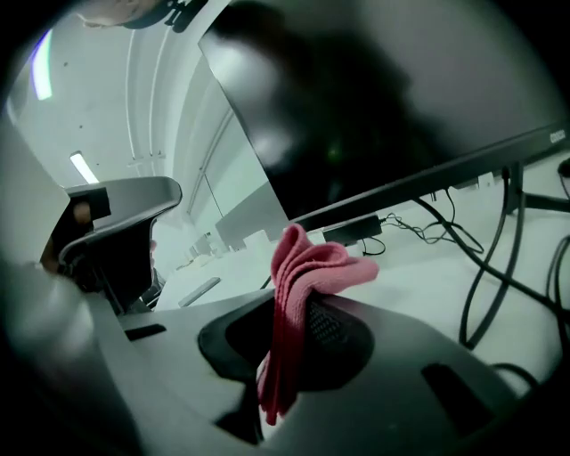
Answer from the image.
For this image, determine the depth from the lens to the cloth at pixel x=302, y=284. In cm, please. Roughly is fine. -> 9 centimetres
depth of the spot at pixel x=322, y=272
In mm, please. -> 87 millimetres
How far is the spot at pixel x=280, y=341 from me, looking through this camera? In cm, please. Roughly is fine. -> 8 centimetres
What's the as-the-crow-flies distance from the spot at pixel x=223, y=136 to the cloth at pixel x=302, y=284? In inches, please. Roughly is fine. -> 53 inches
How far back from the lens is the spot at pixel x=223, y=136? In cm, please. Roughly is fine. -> 101 centimetres
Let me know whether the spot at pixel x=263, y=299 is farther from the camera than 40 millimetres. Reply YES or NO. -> YES
